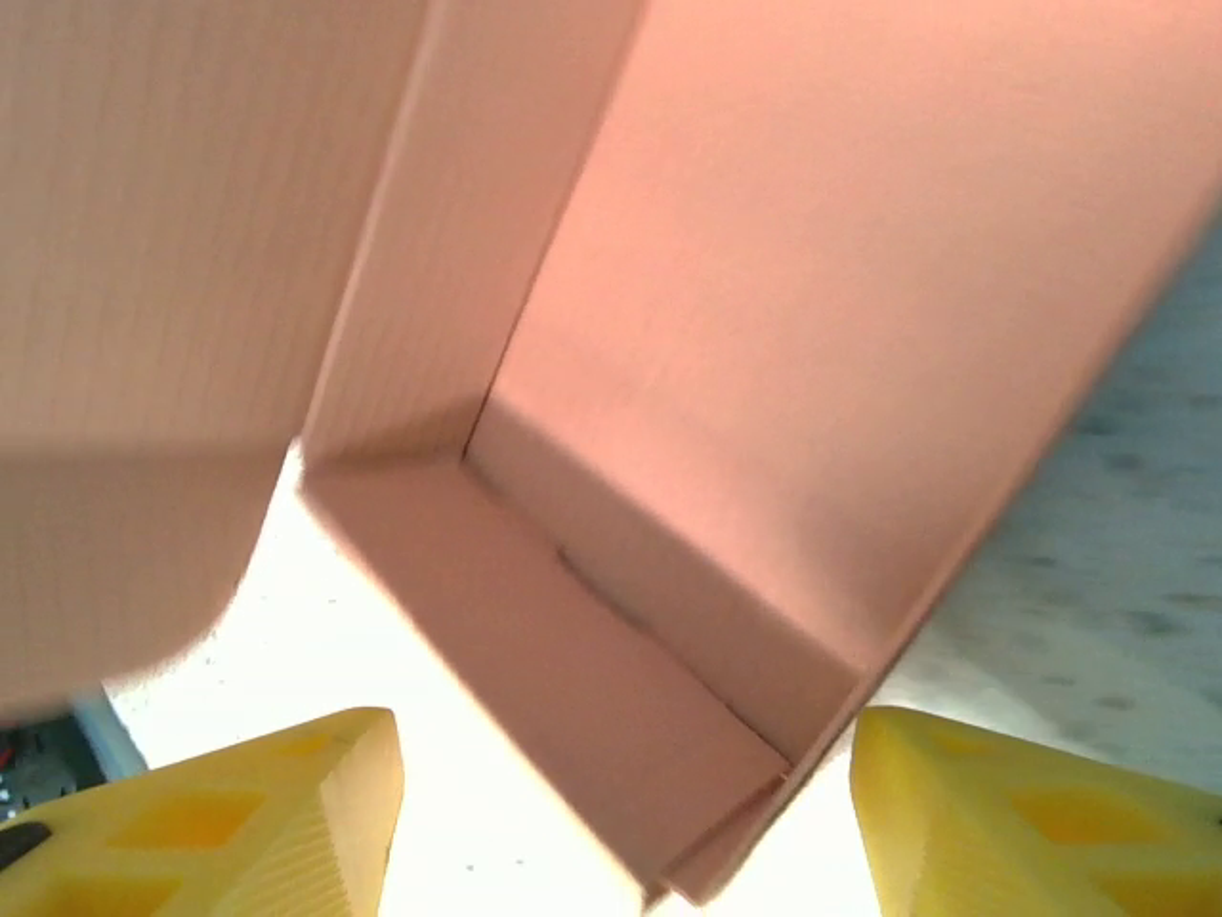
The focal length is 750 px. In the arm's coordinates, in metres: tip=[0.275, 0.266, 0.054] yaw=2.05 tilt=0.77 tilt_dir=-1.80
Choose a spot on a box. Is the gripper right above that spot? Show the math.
Box: at (663, 325)
Where the gripper would land: (770, 671)
Offset right in the picture: about -0.019 m
Offset up in the picture: about 0.062 m
Picture right, in the arm's axes = (cos(yaw), sin(yaw)) = (cos(2.05), sin(2.05)) = (-0.461, 0.887)
Picture up, in the arm's axes = (-sin(yaw), cos(yaw)) = (-0.887, -0.461)
Move = offset right * picture right + offset up * picture up = -0.019 * (-0.461, 0.887) + 0.062 * (-0.887, -0.461) = (-0.046, -0.045) m
New position = tip + move = (0.275, 0.266) + (-0.046, -0.045) = (0.229, 0.221) m
Length of the move = sqrt((-0.046)^2 + (-0.045)^2) = 0.064 m
Lined up (within 0.02 m)? 0.064 >= 0.02, so no
